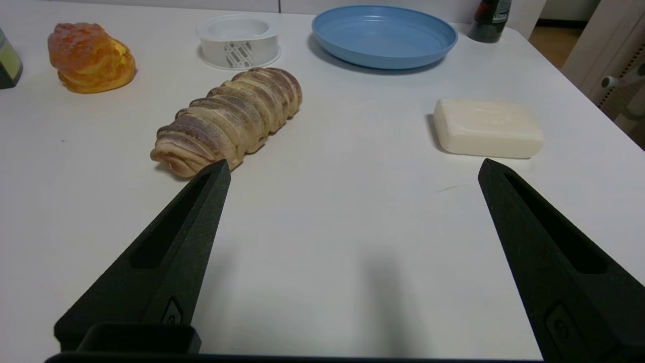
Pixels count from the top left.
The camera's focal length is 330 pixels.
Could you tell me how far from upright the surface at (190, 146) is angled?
55°
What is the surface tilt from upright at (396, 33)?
81°
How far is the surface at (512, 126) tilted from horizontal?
5°
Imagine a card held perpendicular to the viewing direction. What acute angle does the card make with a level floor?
46°
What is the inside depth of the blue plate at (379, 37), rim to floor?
2.2 centimetres
